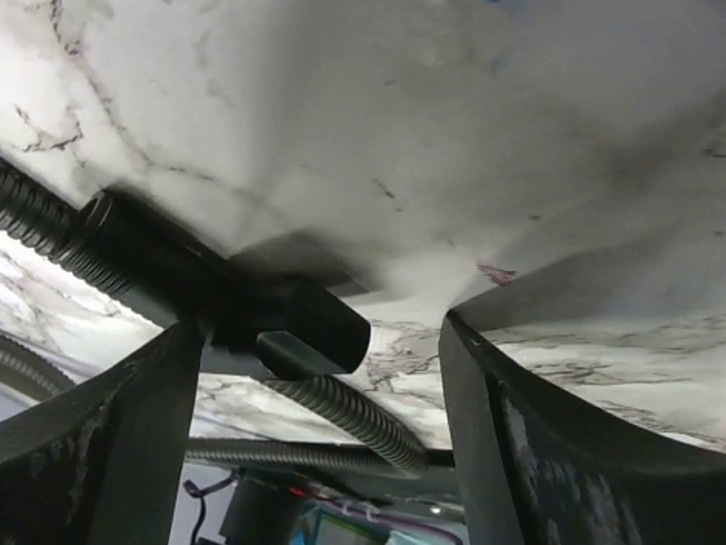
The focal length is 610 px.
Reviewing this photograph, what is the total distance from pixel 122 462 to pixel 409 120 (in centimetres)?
6.7

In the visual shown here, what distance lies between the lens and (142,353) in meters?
0.117

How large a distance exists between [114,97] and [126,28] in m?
0.020

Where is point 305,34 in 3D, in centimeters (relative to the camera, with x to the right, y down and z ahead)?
(-0.8, -3.2, 8.0)

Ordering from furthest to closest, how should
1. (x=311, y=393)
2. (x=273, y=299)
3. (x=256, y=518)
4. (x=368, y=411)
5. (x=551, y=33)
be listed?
(x=256, y=518), (x=368, y=411), (x=311, y=393), (x=273, y=299), (x=551, y=33)

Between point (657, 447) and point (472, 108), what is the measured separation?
0.158 feet

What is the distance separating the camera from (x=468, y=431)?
108mm

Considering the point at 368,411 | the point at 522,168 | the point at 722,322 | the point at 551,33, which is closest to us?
the point at 551,33

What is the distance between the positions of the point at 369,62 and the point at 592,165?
35 mm

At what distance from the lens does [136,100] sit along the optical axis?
4.15 inches

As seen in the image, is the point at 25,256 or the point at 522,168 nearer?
the point at 522,168

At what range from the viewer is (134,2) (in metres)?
0.084

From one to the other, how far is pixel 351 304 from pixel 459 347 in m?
0.043

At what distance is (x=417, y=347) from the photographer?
0.563ft

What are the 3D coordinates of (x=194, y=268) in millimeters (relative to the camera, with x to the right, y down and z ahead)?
(-43, -1, 153)

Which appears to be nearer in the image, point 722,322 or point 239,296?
point 722,322

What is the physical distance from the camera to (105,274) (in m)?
0.144

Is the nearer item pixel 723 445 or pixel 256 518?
pixel 723 445

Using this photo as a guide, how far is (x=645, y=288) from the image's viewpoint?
110 millimetres

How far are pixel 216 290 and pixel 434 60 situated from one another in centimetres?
9.7

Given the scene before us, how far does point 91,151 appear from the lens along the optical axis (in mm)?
127

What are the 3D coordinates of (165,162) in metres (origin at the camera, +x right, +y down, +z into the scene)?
(-0.041, -0.023, 0.122)

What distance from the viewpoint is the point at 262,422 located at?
1.183ft
